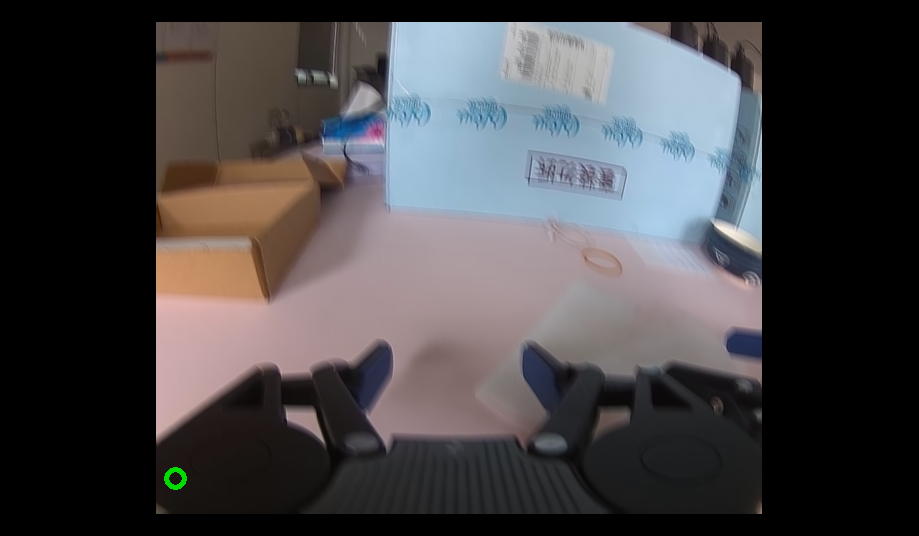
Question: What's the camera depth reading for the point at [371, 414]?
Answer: 14.9 cm.

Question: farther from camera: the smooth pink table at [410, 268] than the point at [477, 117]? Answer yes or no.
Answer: No.

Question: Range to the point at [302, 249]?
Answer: 29.7 cm.

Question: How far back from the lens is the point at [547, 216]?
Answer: 39.9 cm.

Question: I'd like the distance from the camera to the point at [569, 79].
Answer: 31.2 cm.

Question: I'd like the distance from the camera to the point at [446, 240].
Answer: 33.7 cm.

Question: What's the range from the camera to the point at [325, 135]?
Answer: 58.1 cm.

